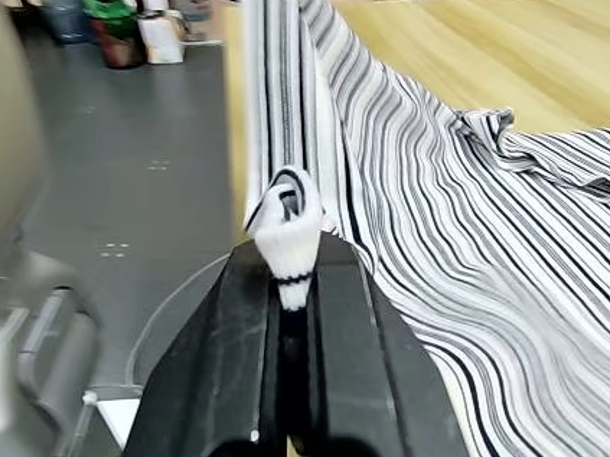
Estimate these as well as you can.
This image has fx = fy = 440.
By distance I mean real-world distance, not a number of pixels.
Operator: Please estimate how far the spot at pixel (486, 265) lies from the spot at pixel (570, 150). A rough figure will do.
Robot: 6 inches
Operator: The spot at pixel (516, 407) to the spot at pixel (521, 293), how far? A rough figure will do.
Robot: 3 inches
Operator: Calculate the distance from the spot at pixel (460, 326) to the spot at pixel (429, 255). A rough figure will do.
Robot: 2 inches
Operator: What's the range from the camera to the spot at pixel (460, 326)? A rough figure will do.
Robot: 8 inches
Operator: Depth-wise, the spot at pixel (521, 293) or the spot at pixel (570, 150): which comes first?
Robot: the spot at pixel (521, 293)
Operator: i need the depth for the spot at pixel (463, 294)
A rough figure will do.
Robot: 9 inches
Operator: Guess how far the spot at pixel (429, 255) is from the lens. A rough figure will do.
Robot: 10 inches
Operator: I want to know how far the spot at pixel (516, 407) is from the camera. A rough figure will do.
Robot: 7 inches
